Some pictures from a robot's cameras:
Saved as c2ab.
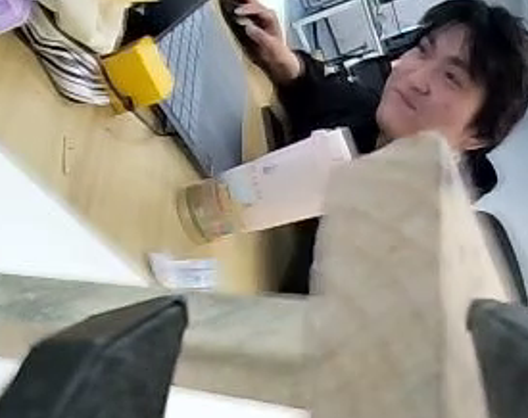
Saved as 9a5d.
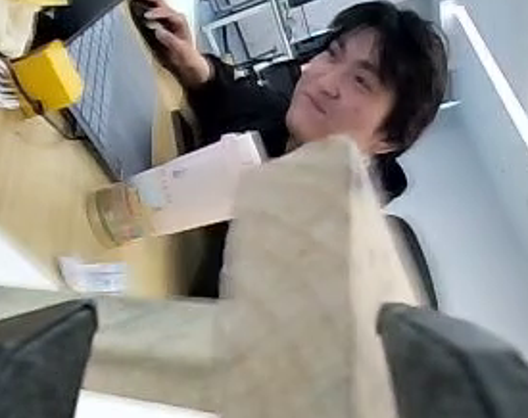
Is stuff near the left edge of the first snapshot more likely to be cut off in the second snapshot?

yes

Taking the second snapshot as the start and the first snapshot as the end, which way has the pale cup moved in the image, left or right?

right

